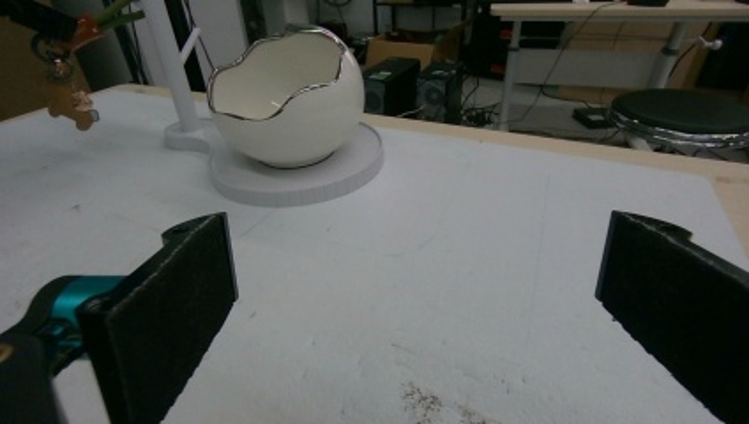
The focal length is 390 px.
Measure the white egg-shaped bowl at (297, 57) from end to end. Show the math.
Physical span ≈ 12.5 cm
Opposite edges: (228, 141), (354, 57)
Span in the image = √((354 - 228)² + (141 - 57)²) = 151 px
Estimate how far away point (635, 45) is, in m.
1.866
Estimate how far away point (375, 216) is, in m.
0.300
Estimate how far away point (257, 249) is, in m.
0.272
